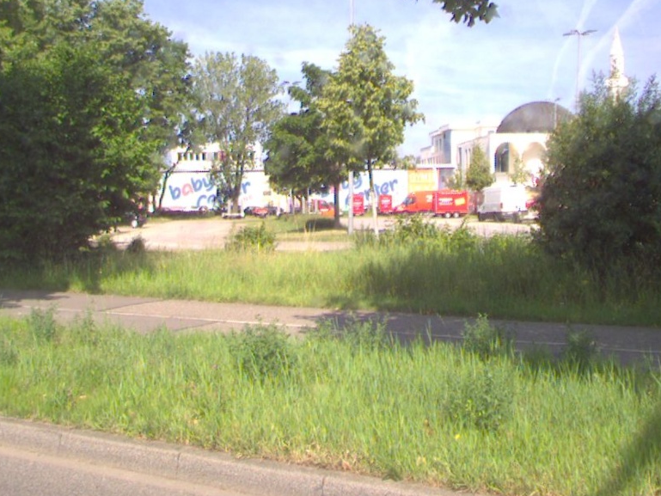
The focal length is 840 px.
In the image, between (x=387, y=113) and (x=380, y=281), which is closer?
(x=380, y=281)

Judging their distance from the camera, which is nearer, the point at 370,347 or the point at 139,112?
the point at 370,347

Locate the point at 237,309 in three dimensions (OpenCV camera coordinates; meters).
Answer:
(-1.52, 0.95, 13.64)

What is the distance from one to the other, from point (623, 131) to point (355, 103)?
34.7 feet

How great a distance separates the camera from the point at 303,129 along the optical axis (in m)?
38.5

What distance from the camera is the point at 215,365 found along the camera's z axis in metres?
7.58

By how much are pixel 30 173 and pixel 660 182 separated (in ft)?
43.3

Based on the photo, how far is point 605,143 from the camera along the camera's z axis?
43.4ft

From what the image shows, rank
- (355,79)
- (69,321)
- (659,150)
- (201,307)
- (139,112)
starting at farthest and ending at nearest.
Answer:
(355,79)
(139,112)
(201,307)
(659,150)
(69,321)

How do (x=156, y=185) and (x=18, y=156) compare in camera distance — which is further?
(x=156, y=185)

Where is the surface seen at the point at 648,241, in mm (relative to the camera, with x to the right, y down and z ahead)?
(4834, -94, 13174)

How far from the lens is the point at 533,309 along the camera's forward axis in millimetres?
12433

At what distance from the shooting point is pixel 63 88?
1825 cm

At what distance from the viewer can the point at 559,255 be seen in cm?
1420

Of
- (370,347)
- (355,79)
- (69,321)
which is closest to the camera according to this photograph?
(370,347)

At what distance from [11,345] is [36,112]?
11.8 metres

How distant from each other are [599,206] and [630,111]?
181cm

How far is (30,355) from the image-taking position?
774 cm

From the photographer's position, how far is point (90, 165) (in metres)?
18.9

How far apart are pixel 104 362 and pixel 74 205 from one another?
38.6 feet

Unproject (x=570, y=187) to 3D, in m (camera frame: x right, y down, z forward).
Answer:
(3.83, -0.94, 13.75)

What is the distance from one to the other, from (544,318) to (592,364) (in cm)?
473

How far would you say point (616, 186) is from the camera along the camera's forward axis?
42.7 ft
